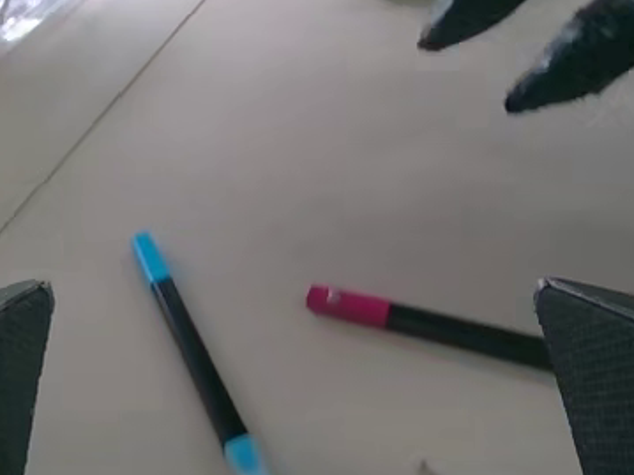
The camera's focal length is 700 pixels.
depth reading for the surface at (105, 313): 26.3 centimeters.
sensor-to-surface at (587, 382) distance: 9.2 centimeters.
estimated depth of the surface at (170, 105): 37.7 centimeters.
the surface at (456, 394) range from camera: 23.5 centimeters.
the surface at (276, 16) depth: 44.9 centimeters.
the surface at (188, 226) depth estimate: 30.0 centimeters.
